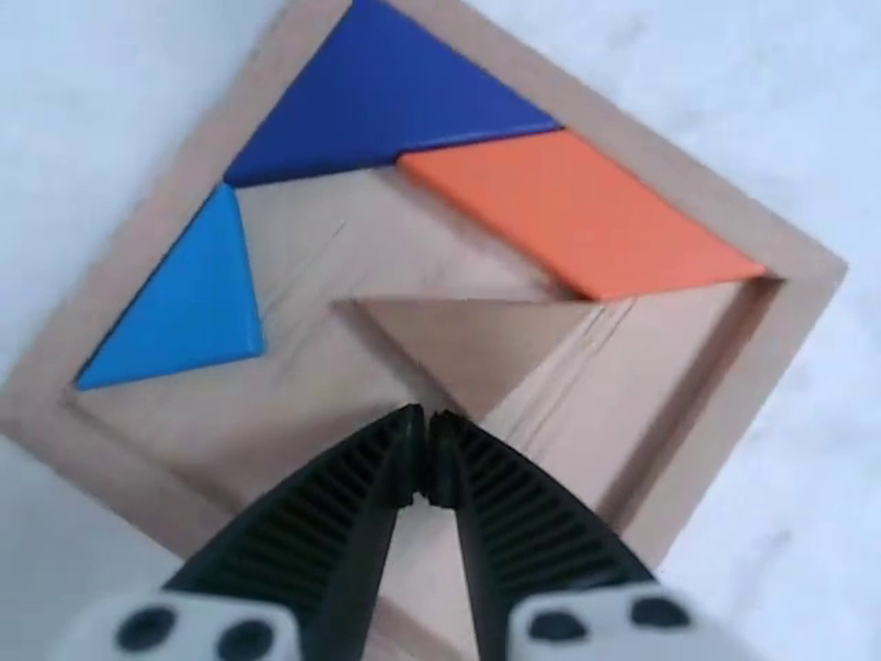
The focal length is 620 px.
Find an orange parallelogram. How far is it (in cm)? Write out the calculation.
Location: (578, 207)
Endpoints: (545, 267), (615, 165)
Size in the image = √((615 - 545)² + (267 - 165)²) = 124 px
True size ≈ 2.4 cm
Distance from the camera = focal length × true size / size in the image = 620 × 2.4 / 124 = 12.0 cm
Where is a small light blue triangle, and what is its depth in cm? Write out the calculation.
Location: (194, 305)
Endpoints: (148, 282), (249, 357)
Size in the image = √((249 - 148)² + (357 - 282)²) = 126 px
True size ≈ 2.3 cm
Distance from the camera = focal length × true size / size in the image = 620 × 2.3 / 126 = 11.3 cm
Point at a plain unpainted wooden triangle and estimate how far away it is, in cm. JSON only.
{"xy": [475, 346], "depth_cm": 12.1}
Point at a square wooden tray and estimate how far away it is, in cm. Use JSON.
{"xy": [730, 400], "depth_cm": 11.9}
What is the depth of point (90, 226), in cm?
12.2
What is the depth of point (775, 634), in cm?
12.4
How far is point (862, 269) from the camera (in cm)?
12.9
